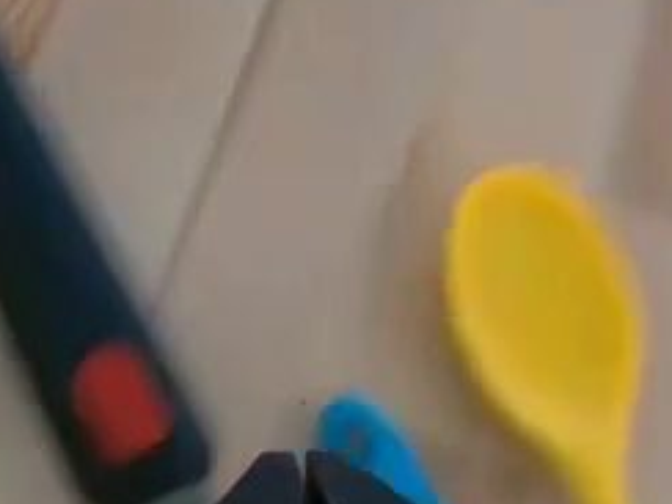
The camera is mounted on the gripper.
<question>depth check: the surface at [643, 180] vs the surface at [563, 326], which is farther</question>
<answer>surface at [643, 180]</answer>
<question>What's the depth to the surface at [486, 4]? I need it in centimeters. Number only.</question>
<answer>23.7</answer>
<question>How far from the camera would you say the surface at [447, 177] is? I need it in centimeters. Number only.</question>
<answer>21.7</answer>
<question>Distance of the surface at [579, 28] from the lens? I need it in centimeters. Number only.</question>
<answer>24.4</answer>
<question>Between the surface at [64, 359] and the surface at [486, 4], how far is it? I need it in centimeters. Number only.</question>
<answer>14.4</answer>
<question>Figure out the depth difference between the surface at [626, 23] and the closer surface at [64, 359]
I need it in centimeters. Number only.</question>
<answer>9.5</answer>
